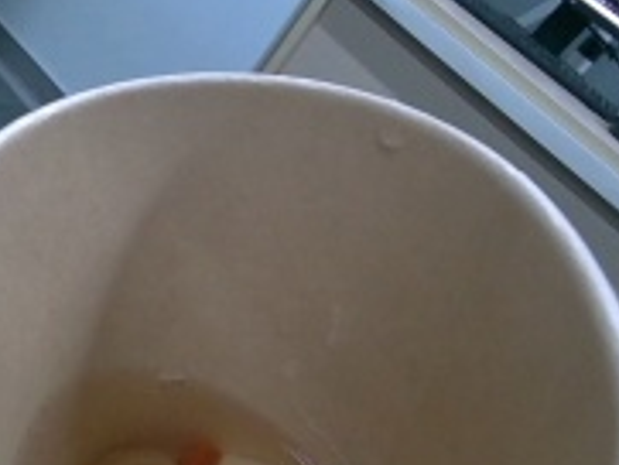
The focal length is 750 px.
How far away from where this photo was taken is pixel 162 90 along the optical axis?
9.4 cm

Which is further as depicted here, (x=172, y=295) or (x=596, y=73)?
(x=596, y=73)

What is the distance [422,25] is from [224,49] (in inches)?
15.72

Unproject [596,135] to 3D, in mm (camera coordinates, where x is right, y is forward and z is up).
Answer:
(455, 1339, 157)

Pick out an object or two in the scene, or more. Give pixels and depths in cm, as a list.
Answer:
- cup (288,278): 11.7 cm

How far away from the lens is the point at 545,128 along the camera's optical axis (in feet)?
4.248

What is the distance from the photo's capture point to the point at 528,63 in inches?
59.90

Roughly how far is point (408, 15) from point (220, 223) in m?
1.321

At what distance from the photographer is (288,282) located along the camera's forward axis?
4.60 inches

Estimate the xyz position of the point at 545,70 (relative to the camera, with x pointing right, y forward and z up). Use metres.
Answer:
(0.449, 1.600, 0.318)

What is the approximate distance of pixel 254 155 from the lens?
104mm

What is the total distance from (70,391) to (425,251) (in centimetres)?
5.5

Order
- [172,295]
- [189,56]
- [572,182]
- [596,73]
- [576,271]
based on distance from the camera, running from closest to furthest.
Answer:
[576,271]
[172,295]
[572,182]
[189,56]
[596,73]

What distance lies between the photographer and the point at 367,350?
0.375 feet

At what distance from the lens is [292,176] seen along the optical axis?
105 millimetres

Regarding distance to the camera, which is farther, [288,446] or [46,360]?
[288,446]

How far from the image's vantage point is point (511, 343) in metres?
0.092

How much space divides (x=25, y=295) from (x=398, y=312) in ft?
0.166
